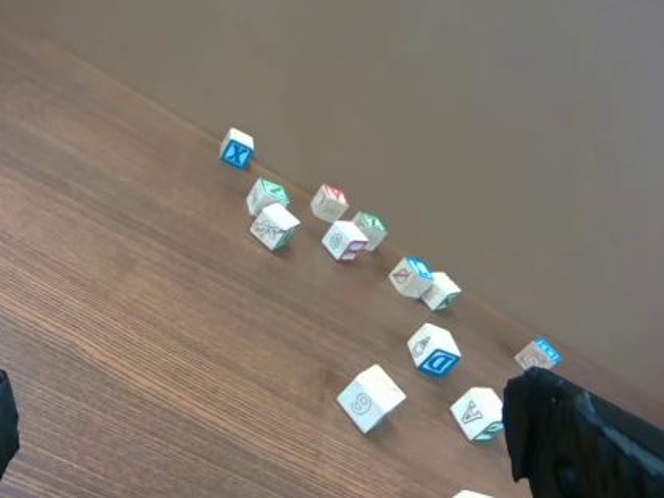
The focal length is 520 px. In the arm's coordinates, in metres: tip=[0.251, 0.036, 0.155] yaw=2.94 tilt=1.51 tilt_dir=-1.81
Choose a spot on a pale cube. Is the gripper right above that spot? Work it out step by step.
Pale cube: at (477, 411)
Where the gripper would land: below the picture
Offset right in the picture ≈ 0.278 m
Offset up in the picture ≈ 0.210 m
Picture right, in the arm's axes = (cos(yaw), sin(yaw)) = (cos(2.94), sin(2.94)) = (-0.980, 0.200)
Picture up, in the arm's axes = (-sin(yaw), cos(yaw)) = (-0.200, -0.980)
Move = offset right × picture right + offset up × picture up = 0.278 × (-0.980, 0.200) + 0.210 × (-0.200, -0.980) = (-0.314, -0.150) m
Target = tip + move = (0.251, 0.036) + (-0.314, -0.150) = (-0.063, -0.114) m
Distance to move = √((-0.314)² + (-0.150)²) = 0.348 m
Lined up (within 0.02 m)? 0.348 ≥ 0.02, so no
